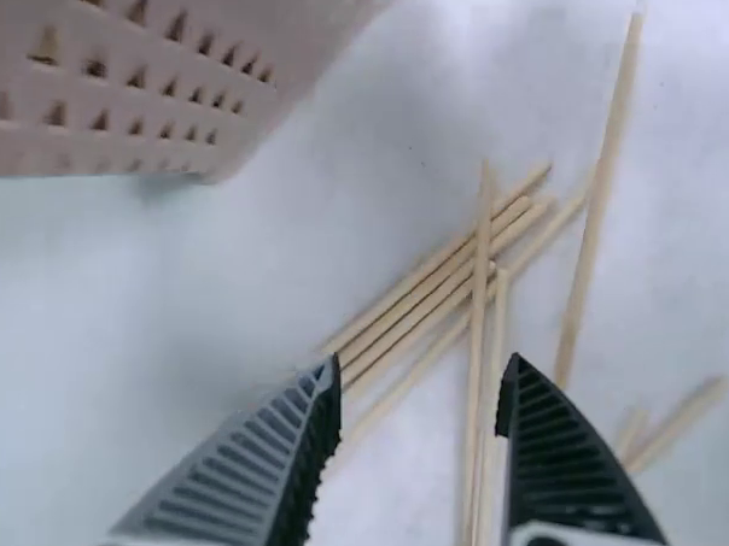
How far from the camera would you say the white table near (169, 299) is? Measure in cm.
23.0 cm
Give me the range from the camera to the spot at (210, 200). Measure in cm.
21.6 cm
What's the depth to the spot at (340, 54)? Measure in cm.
19.8 cm
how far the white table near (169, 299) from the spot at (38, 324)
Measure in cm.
6.4 cm
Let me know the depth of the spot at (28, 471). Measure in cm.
26.4 cm
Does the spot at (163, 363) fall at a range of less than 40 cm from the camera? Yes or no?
yes
